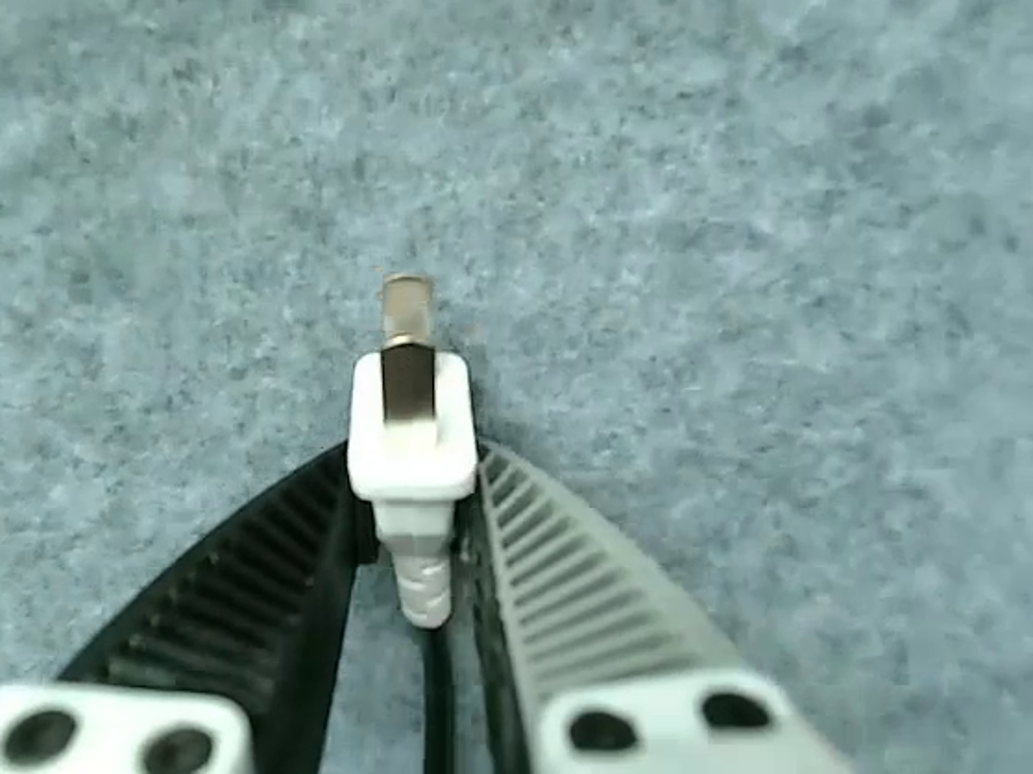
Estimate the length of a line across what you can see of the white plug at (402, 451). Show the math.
Real size ≈ 1.6 cm
Opposite edges: (348, 451), (475, 451)
Size in pixels = 475 - 348 = 127 px
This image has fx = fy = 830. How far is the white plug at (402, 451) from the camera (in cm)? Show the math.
Distance from the camera = focal length × real size / size in pixels = 830 × 1.6 / 127 = 10.5 cm
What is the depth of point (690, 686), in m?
0.077
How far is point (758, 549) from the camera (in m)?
0.119
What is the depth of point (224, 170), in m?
0.109
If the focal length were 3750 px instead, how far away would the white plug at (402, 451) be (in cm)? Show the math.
Distance from the camera = focal length × real size / size in pixels = 3750 × 1.6 / 127 = 47.2 cm
